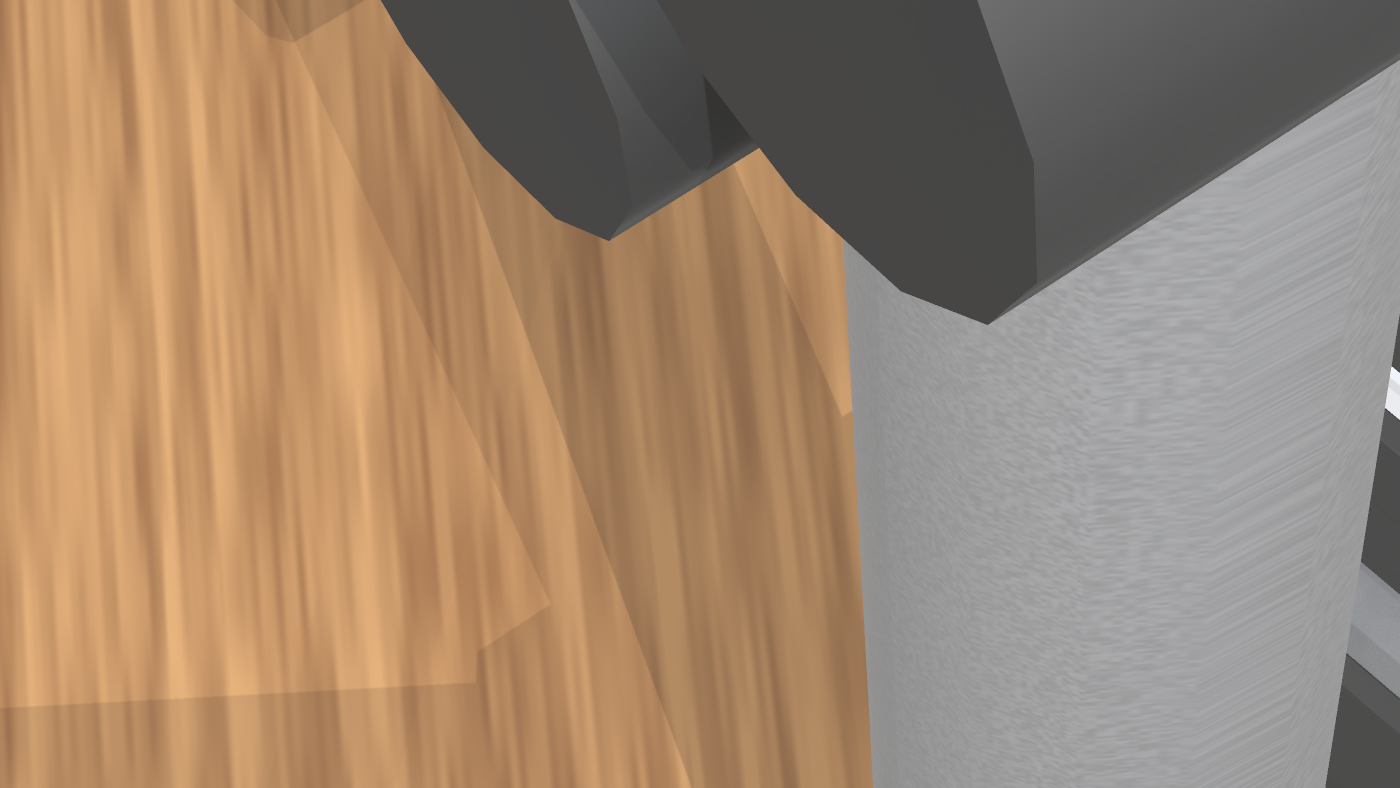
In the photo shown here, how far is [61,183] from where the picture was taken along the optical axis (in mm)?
959

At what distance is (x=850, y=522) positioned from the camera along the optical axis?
0.937 meters

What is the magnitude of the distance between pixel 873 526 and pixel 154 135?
17.48 inches

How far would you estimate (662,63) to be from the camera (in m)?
0.532

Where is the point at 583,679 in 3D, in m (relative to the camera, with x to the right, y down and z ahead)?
(-0.025, 0.061, 0.920)

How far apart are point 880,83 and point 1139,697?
154 mm

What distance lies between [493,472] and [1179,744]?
0.400m

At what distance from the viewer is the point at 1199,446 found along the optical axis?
0.487m

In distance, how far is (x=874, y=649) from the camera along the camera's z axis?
1.925 feet

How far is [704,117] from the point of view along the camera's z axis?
54.4 centimetres

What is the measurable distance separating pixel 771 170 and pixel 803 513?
0.270 feet

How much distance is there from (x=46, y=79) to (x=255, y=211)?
0.057 m

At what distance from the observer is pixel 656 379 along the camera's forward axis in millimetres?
947

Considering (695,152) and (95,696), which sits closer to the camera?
(695,152)

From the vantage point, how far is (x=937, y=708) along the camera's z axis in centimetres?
56.7

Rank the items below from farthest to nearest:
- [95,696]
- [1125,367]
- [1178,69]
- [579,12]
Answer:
[95,696]
[579,12]
[1125,367]
[1178,69]

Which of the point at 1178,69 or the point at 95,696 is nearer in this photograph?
the point at 1178,69

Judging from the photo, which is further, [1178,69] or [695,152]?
[695,152]

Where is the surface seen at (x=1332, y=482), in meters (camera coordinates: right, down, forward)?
(0.075, 0.011, 0.514)

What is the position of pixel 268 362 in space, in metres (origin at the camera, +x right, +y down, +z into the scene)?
(-0.094, -0.007, 0.945)

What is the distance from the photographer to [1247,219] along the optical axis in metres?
0.446

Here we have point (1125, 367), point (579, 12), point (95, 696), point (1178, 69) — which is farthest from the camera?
point (95, 696)

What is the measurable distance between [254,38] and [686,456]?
140 millimetres
